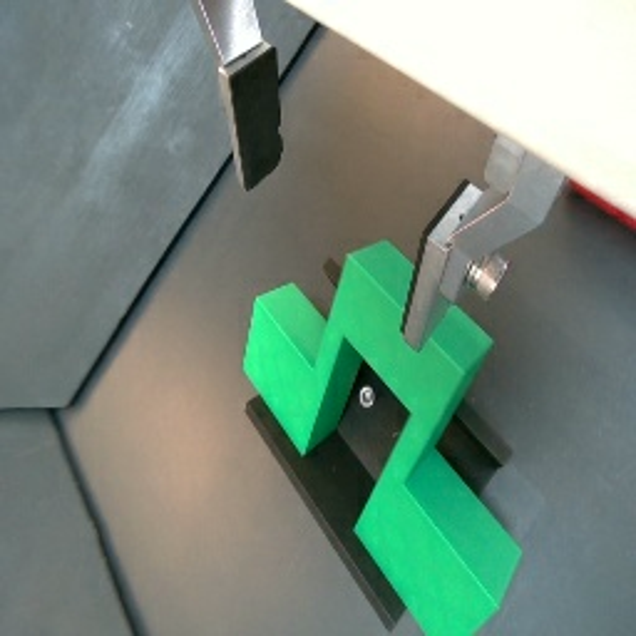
Estimate how far from the lens pixel x=296, y=75 is. [cm]
It's roughly 32.7 cm from the lens.
What's the 3D distance pixel x=214, y=386 to pixel x=450, y=609 in cm?
Close to 19.0 cm.
I want to know how far pixel x=450, y=609 is from the camera. [cm]
I'd say 16.9 cm.
Compute the depth of pixel x=214, y=386 in camera coordinates. [cm]
Looks like 29.1 cm.
Need depth of pixel x=187, y=36 from the camera. [cm]
The depth is 30.6 cm.
State how much farther from the camera pixel x=294, y=127 is than pixel x=535, y=170. [cm]
Pixel x=294, y=127 is 23.5 cm farther back.
Compute the norm of the vector from pixel x=296, y=75 to pixel x=535, y=170. [cm]
Looks like 28.5 cm.
